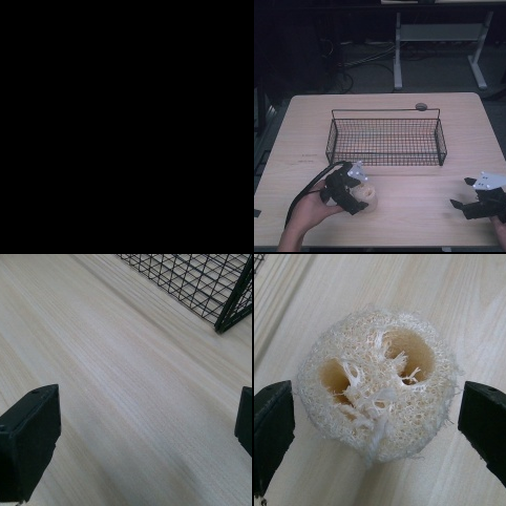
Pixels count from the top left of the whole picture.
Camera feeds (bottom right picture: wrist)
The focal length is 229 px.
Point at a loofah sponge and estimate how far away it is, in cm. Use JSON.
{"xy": [378, 384], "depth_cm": 8.7}
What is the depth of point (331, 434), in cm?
8.0
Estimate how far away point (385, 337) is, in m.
0.094
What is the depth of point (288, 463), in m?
0.157
